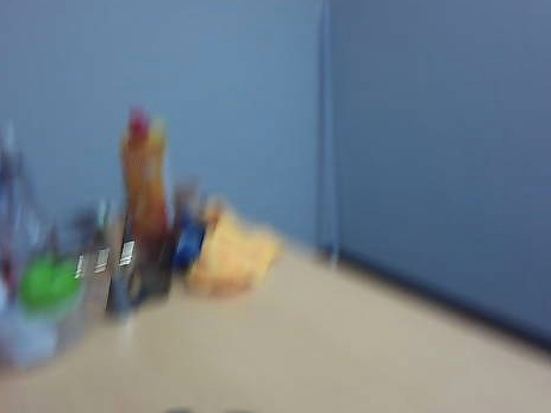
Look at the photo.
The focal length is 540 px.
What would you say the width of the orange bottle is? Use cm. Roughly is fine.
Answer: I'd put it at 7 centimeters.
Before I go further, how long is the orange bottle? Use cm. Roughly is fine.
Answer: Approximately 22 centimeters.
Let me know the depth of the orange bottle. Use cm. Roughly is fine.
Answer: It's roughly 90 centimeters from the lens.
